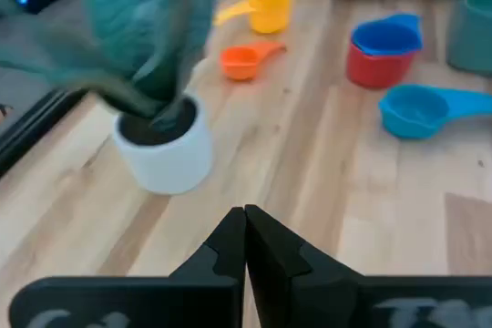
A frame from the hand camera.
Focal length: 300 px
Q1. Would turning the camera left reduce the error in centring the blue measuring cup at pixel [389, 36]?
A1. no

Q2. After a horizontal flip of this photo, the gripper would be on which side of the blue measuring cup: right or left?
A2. right

